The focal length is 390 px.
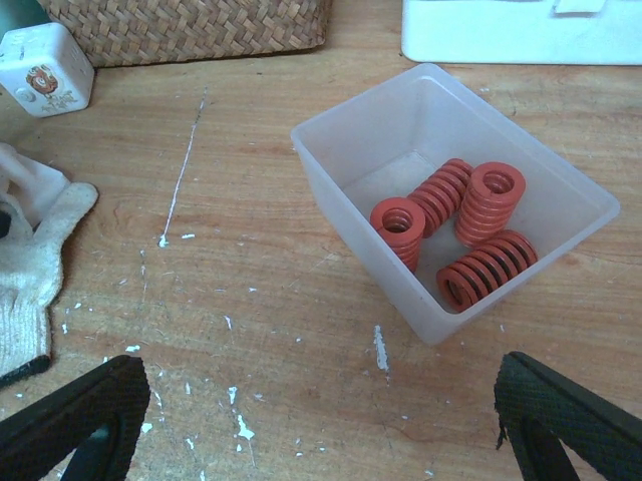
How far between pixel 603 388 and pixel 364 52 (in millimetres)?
330

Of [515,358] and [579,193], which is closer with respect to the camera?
[515,358]

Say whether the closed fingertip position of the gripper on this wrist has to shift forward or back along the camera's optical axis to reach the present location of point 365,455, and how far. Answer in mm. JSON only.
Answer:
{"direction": "forward", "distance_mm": 108}

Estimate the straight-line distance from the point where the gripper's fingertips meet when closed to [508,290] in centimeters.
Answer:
11.2

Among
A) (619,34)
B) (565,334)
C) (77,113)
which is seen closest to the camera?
(565,334)

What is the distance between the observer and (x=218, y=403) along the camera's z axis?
0.735 feet

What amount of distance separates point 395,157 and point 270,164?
99 mm

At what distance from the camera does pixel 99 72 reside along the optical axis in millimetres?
403

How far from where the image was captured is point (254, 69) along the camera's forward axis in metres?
0.380

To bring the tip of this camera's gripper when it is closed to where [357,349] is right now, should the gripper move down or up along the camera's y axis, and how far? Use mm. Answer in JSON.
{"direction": "down", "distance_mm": 33}

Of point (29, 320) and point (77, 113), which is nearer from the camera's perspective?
point (29, 320)

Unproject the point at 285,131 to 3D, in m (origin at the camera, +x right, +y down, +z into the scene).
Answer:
(-0.028, -0.091, 0.332)

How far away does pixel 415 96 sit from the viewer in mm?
261

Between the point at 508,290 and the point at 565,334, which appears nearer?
the point at 508,290

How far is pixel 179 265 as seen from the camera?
274 mm

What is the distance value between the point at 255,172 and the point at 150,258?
102 millimetres

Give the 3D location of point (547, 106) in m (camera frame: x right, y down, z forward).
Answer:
(0.190, -0.109, 0.319)

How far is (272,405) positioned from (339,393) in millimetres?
39

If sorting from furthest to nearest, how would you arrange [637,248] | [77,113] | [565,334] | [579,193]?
1. [77,113]
2. [637,248]
3. [565,334]
4. [579,193]

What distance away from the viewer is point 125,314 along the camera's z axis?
25.8 cm

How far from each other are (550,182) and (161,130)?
1.010 ft

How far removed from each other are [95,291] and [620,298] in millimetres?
340

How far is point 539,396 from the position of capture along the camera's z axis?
77mm

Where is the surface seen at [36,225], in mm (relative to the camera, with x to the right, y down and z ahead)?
(-214, -10, 294)

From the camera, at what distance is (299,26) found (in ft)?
1.136

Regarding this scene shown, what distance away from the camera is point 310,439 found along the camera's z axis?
210mm

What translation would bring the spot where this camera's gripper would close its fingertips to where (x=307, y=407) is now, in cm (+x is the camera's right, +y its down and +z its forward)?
(-0.7, 6.2, 12.3)
